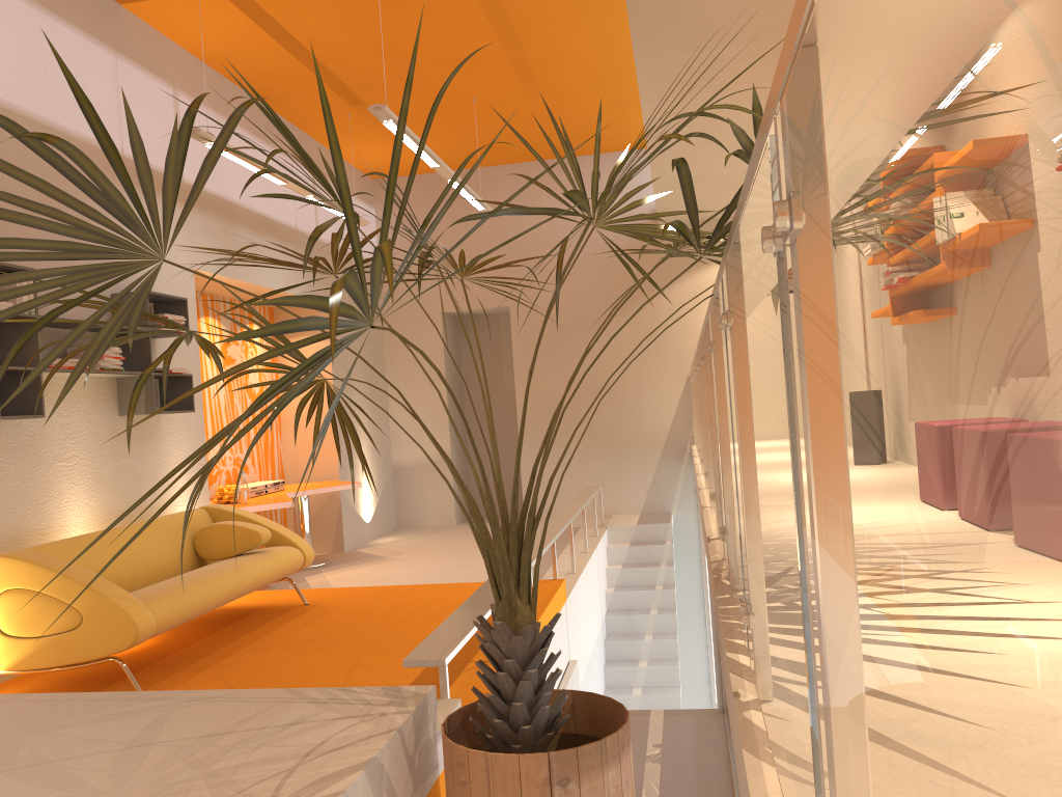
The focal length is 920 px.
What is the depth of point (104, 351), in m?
5.450
